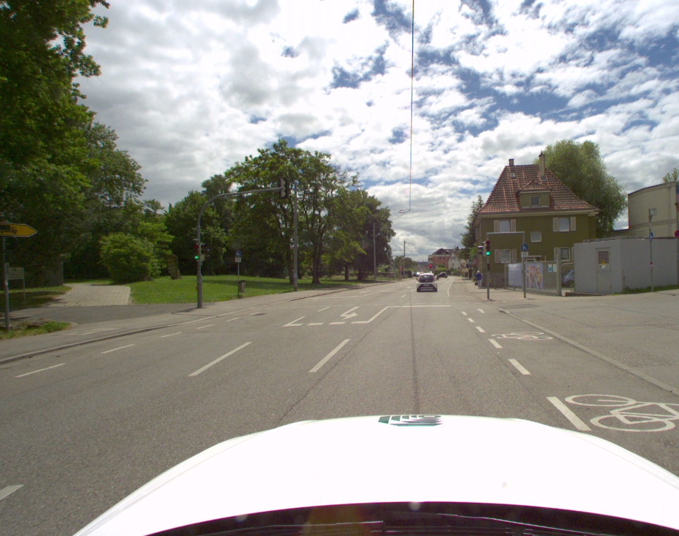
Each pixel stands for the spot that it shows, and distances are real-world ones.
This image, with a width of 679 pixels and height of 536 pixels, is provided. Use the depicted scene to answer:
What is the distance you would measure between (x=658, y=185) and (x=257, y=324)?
45120 mm

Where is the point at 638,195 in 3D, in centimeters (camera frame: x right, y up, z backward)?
(3520, 843, -3984)

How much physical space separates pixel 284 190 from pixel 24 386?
14.6 m

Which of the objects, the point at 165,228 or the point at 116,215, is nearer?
the point at 116,215

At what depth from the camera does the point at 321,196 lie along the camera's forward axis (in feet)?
176

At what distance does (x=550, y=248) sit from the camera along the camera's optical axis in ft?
106

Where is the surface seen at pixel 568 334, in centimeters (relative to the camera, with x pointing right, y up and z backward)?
(531, -153, -809)

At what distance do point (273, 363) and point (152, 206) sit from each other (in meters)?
62.5

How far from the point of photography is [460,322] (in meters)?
11.2

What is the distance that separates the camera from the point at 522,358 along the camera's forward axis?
245 inches

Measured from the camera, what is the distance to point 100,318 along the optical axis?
18600mm

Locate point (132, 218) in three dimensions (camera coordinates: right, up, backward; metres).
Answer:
(-30.72, 7.44, -64.99)

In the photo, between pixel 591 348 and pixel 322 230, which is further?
pixel 322 230

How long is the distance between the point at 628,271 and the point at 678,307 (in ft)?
21.4

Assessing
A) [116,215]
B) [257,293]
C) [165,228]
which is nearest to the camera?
[257,293]

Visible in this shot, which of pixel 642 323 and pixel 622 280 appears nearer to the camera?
pixel 642 323

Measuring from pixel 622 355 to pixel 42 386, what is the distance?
31.6ft

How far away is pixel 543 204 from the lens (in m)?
32.9

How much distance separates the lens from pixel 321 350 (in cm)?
806

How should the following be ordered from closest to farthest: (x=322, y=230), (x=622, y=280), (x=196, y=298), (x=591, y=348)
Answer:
(x=591, y=348) < (x=622, y=280) < (x=196, y=298) < (x=322, y=230)

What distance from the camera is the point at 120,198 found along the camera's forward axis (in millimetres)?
61293

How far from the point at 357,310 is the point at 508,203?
2468cm

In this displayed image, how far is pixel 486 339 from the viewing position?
828cm
